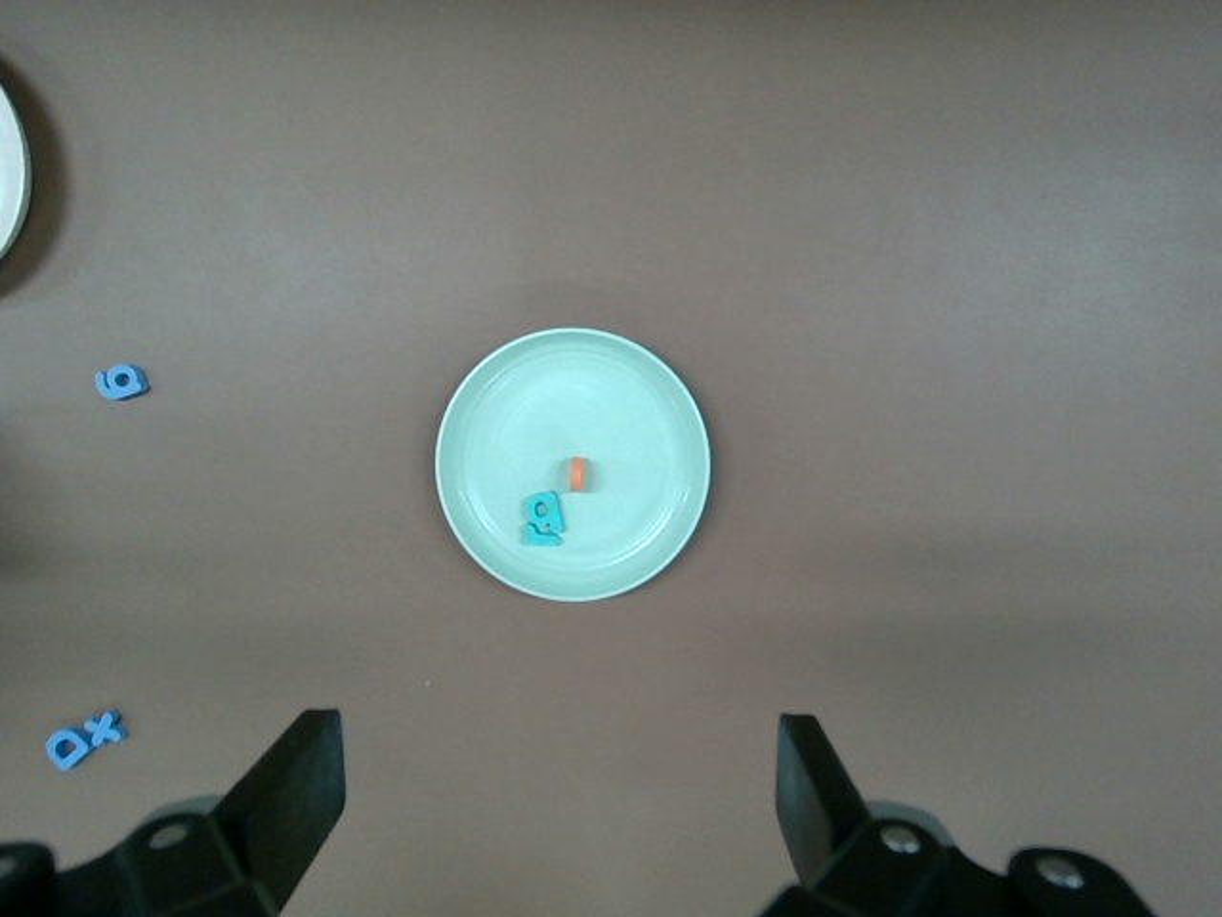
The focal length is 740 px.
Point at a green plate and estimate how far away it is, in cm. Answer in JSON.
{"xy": [562, 392], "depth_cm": 54.6}
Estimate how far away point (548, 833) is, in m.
0.596
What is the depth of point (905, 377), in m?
0.545
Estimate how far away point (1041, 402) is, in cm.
54.5
